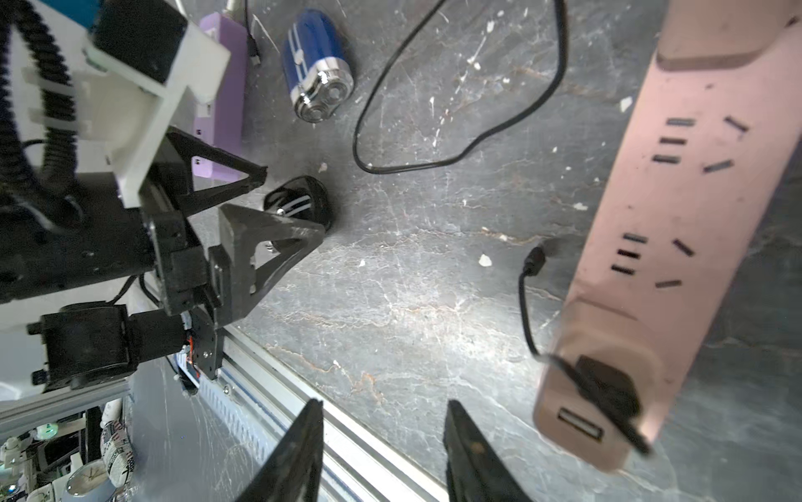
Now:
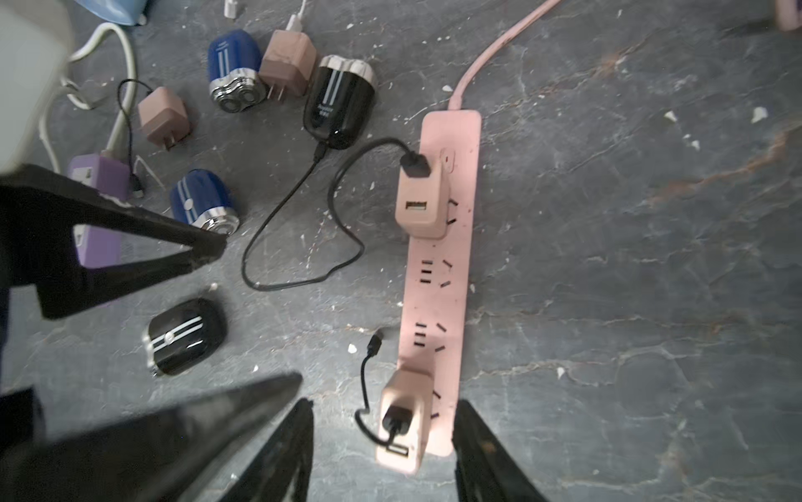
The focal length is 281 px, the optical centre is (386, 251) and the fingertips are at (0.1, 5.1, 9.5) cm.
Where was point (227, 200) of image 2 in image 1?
[341, 52]
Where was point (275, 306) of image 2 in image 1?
[388, 195]
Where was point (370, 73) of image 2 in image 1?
out of view
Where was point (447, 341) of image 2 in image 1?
[691, 273]
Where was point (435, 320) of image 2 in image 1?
[671, 234]
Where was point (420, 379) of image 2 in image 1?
[627, 326]
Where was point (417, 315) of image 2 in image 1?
[631, 220]
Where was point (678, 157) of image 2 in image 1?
out of view
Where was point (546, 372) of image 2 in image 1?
out of view
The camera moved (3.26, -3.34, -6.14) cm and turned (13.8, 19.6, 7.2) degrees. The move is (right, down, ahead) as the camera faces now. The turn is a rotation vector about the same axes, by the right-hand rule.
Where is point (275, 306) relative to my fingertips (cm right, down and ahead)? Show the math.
In image 1: (388, 195)
Lens distortion: small, but non-square pixels can throw off triangulation
Estimated depth ~ 26.5 cm
Right of the camera ~ -10.5 cm
Down from the camera ~ 4.9 cm
Offset = (right, down, depth) - fingertips = (-10.5, 4.9, 26.5) - (0.1, 5.1, 9.5) = (-10.6, -0.2, 17.0) cm
Between the fingers? no
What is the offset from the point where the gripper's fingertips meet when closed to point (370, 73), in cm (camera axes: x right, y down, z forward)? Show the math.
In image 1: out of view, so can't triangulate
Estimated depth ~ 24.2 cm
Right of the camera ~ -1.4 cm
Down from the camera ~ -14.3 cm
Offset = (right, down, depth) - fingertips = (-1.4, -14.3, 24.2) - (0.1, 5.1, 9.5) = (-1.5, -19.4, 14.7) cm
Between the fingers? no
